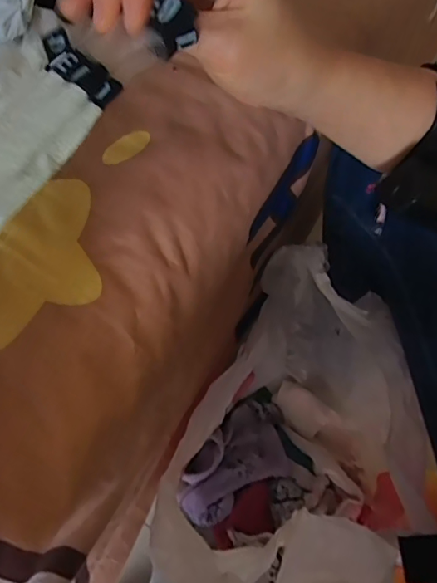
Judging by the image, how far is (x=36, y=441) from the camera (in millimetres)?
253

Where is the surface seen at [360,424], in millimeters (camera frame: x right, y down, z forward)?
(174, 161, 655)

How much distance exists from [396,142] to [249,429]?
45.4 cm

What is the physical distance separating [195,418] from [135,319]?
21.6 centimetres

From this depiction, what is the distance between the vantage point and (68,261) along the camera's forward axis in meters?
0.27

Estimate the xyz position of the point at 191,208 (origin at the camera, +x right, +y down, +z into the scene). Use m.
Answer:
(-0.018, -0.054, 0.304)

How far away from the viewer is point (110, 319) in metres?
0.28

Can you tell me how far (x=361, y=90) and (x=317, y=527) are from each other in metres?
0.32

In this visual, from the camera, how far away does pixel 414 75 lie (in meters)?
0.28

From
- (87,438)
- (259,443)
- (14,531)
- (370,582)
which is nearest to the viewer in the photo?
(14,531)

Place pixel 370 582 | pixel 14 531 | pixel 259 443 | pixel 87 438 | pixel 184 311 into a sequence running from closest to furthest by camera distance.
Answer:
pixel 14 531 < pixel 87 438 < pixel 184 311 < pixel 370 582 < pixel 259 443

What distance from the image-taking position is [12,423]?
9.71 inches

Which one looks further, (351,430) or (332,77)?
(351,430)

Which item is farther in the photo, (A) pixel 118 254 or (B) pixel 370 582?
(B) pixel 370 582

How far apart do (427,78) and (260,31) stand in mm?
127

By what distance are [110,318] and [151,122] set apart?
0.14 metres

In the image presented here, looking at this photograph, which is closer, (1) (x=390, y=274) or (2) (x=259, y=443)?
(1) (x=390, y=274)

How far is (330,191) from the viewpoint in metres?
0.42

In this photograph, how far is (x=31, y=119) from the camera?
0.628 ft

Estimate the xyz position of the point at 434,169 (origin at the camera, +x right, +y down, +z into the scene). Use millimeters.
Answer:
(129, -74, 293)

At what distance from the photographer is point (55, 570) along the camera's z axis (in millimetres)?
293

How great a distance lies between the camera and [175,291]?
30.2cm

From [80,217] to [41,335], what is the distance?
0.07m
